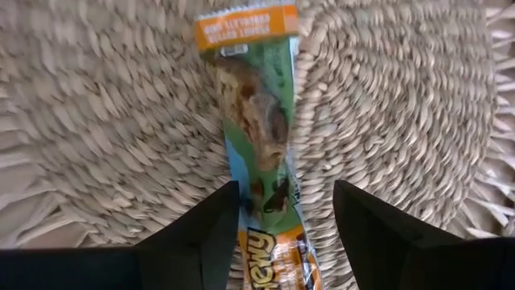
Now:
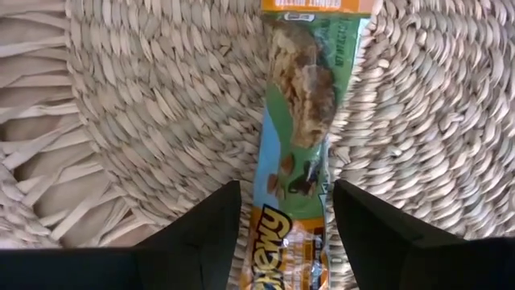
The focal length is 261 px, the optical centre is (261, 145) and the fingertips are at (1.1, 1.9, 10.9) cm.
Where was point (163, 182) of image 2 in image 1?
[100, 179]
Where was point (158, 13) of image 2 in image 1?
[112, 9]
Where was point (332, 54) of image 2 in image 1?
[273, 79]
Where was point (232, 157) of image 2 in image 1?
[174, 159]
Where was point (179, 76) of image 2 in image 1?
[127, 74]
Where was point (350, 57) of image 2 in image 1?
[289, 77]
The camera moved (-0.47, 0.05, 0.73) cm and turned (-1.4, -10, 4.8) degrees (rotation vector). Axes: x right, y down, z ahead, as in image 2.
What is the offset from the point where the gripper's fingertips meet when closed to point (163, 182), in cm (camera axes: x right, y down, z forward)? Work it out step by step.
In image 1: (100, 179)
Lens distortion: small
With the camera's turn undone = (100, 179) rotated by (1.4, 10, -4.8) degrees = (160, 180)
Shift in x = 160 − 163 = -3 px, too small to triangulate
Depth by eye ≈ 11.1 cm
Right of the camera = (x − centre x) × depth ÷ focal length = (163 − 261) × 11.1 ÷ 261 = -4.2 cm
Down from the camera = (y − centre y) × depth ÷ focal length = (182 − 145) × 11.1 ÷ 261 = 1.6 cm
From the fingertips = (right, down, depth) − fingertips = (-4.2, 1.6, 11.1) − (1.1, 1.9, 10.9) = (-5.3, -0.3, 0.2) cm
If I closed now, would that point be between the fingertips? no
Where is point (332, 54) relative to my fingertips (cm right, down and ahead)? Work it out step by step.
In image 1: (273, 79)
Lens distortion: small
With the camera's turn undone = (273, 79) rotated by (1.4, 10, -4.8) degrees = (314, 68)
Shift in x = 314 − 332 = -18 px
Pixels from centre = 314 − 261 = 53 px
Depth = (focal length × move right − pixels from centre × move ahead) ÷ shift = (261 × (-0.47) − 53 × 0.73) ÷ (-18) = (-122.67 − 38.69) ÷ (-18) = -161.36 ÷ (-18) = 9.0 cm
Right of the camera = (x − centre x) × depth ÷ focal length = (332 − 261) × 9.0 ÷ 261 = 2.4 cm
Down from the camera = (y − centre y) × depth ÷ focal length = (54 − 145) × 9.0 ÷ 261 = -3.1 cm
From the fingertips = (right, down, depth) − fingertips = (2.4, -3.1, 9.0) − (1.1, 1.9, 10.9) = (1.3, -5.0, -1.9) cm
If I closed now, would that point be between the fingertips? no
